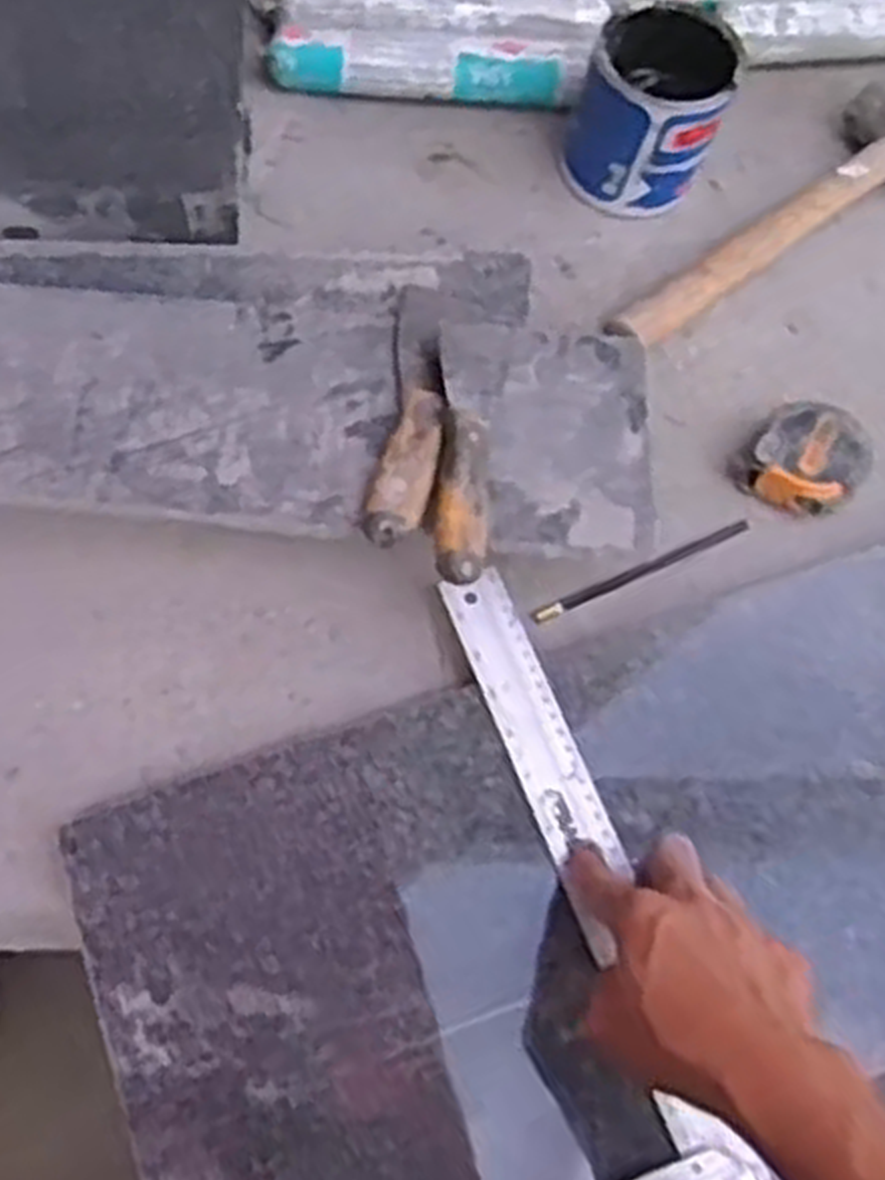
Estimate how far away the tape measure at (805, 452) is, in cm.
83.3
